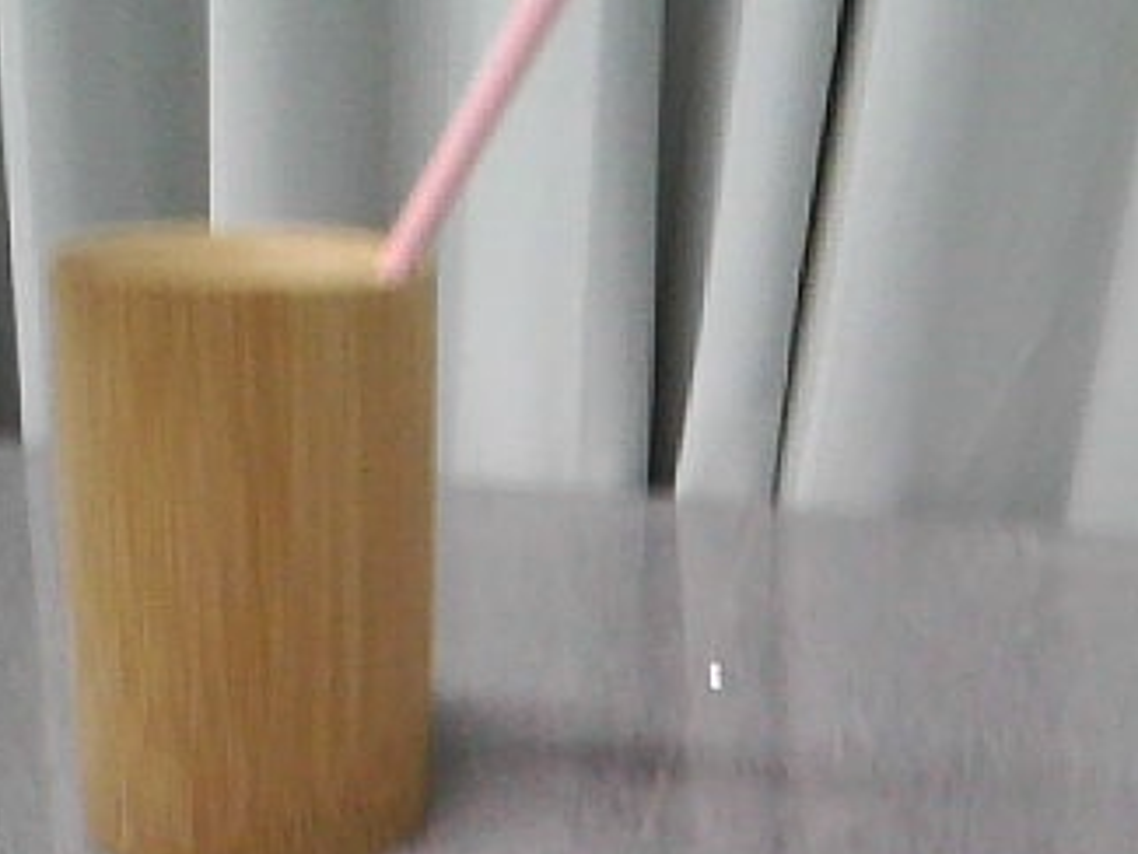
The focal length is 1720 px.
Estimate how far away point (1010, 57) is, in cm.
65.4
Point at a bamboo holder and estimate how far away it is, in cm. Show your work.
Position in the image: (246, 383)
Edge pixels: (64, 552), (432, 552)
Span in the image = 432 - 64 = 368 px
True span ~ 7.6 cm
Distance = focal length * true span / span in the image = 1720 * 7.6 / 368 = 35.5 cm
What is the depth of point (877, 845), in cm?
40.8
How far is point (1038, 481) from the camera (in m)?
0.72
